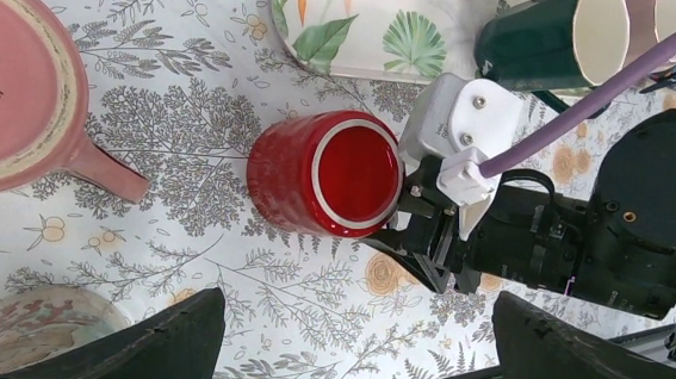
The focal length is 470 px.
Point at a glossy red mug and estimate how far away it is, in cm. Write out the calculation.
Pixel: (326, 173)
Edges: (324, 113), (324, 234)
Apparent span = 234 - 113 = 121 px
Physical span ≈ 7.5 cm
Depth = focal length × physical span / apparent span = 470 × 7.5 / 121 = 29.1 cm
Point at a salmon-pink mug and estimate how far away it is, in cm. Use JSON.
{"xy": [31, 75], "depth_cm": 17.4}
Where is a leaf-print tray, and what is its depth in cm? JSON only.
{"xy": [399, 13], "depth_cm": 39.9}
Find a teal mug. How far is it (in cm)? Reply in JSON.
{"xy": [564, 39], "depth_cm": 36.1}
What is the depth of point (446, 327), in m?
0.476
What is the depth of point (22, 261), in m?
0.272
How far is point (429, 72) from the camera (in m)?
0.425
